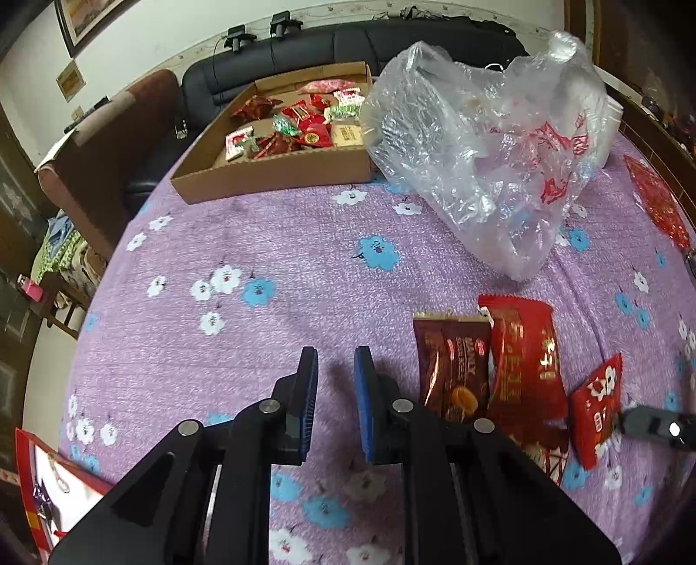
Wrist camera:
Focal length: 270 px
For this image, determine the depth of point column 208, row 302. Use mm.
About 175 mm.
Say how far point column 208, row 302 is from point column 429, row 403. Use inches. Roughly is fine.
About 6 in.
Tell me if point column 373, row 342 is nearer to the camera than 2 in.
No.
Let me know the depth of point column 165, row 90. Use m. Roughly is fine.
About 0.97 m.
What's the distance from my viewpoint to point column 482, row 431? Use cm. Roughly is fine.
About 6 cm.
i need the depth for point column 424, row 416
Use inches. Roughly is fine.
About 3 in.
